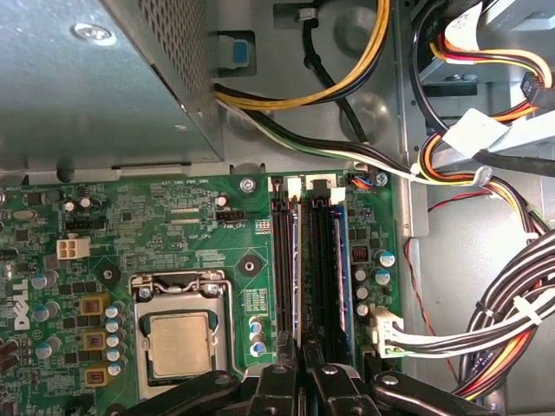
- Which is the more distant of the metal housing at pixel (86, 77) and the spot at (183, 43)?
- the spot at (183, 43)
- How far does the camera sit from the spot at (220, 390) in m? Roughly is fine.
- 0.09 meters
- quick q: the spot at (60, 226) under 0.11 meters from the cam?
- no
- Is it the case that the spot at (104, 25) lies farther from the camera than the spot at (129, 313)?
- no
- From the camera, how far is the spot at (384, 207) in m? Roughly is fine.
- 0.19 meters
